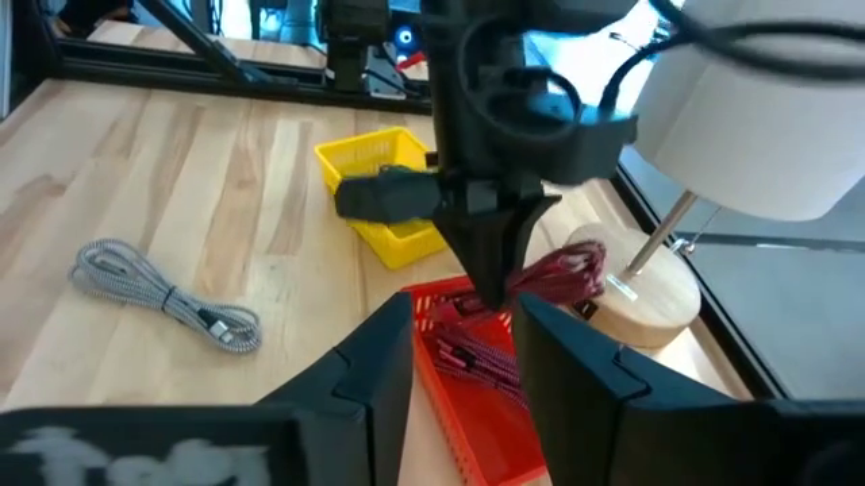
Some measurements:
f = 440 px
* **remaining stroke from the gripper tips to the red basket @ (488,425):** 0.162 metres
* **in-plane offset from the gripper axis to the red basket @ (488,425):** Right: 0.033 metres and down: 0.189 metres
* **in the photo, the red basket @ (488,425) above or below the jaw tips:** Below
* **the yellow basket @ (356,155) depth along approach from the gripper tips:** 0.393 metres
